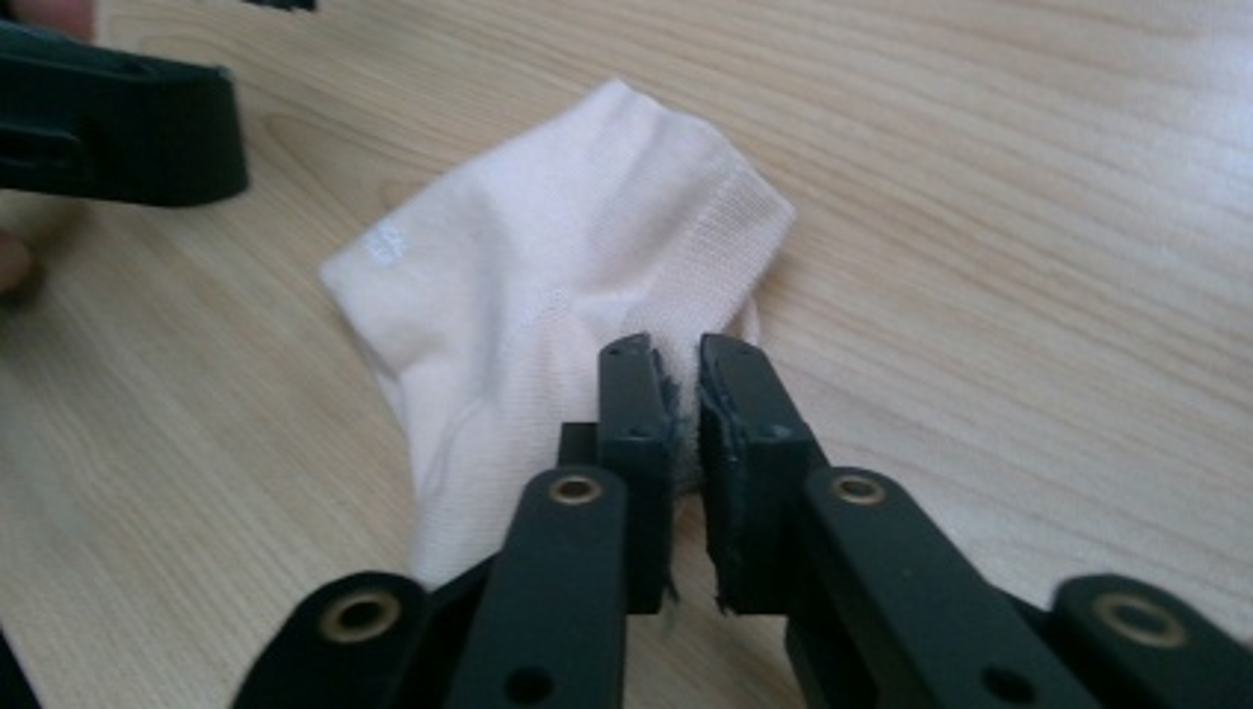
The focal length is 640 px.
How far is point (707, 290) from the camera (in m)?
0.106
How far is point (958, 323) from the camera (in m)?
0.122
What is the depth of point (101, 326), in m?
0.169
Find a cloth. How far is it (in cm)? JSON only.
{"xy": [598, 234], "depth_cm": 11.2}
